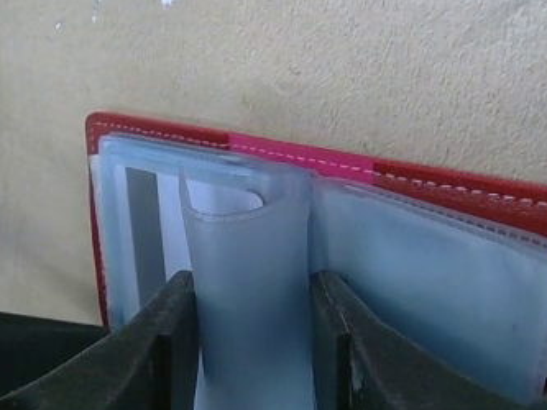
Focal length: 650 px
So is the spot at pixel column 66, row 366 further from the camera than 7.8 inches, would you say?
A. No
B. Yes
A

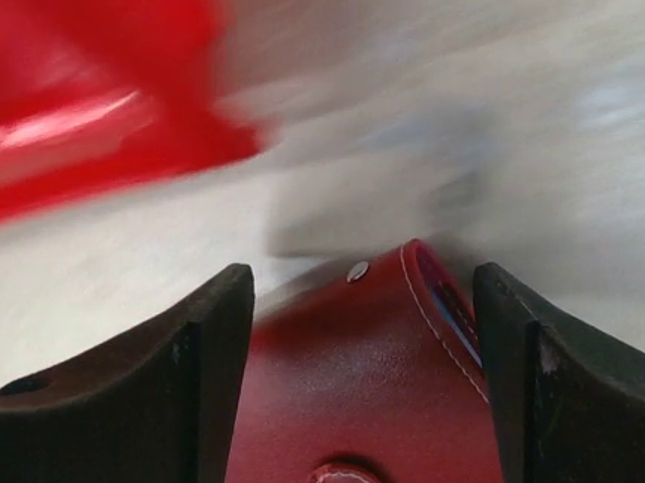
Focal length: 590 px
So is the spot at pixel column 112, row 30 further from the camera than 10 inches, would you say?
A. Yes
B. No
B

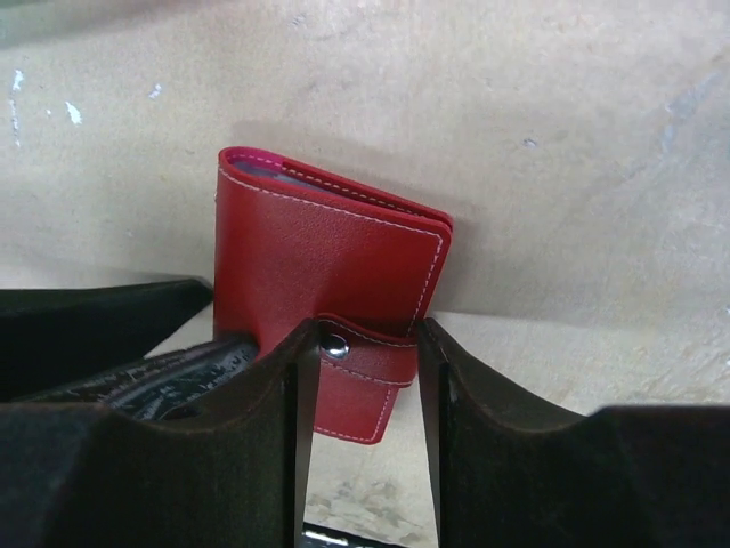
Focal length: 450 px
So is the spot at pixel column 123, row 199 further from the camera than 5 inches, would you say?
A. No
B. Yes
B

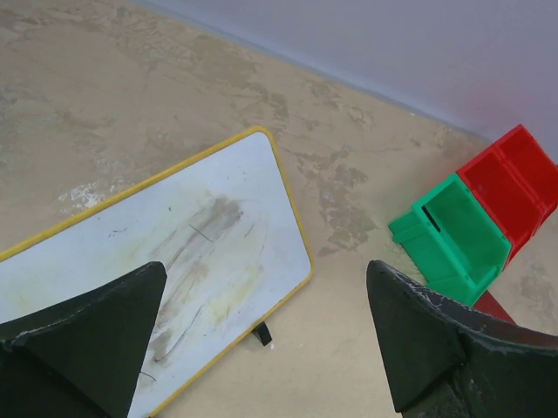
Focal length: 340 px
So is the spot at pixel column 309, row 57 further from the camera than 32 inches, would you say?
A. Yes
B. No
B

